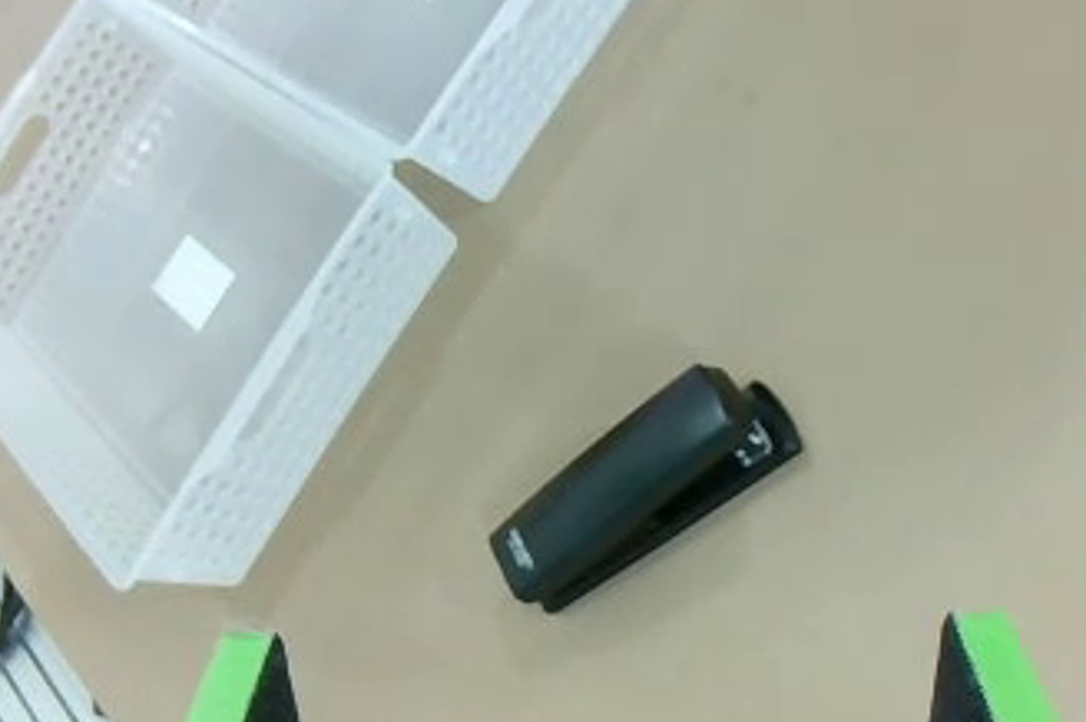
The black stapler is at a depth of 16.4 in.
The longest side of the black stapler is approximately 4.7 in.
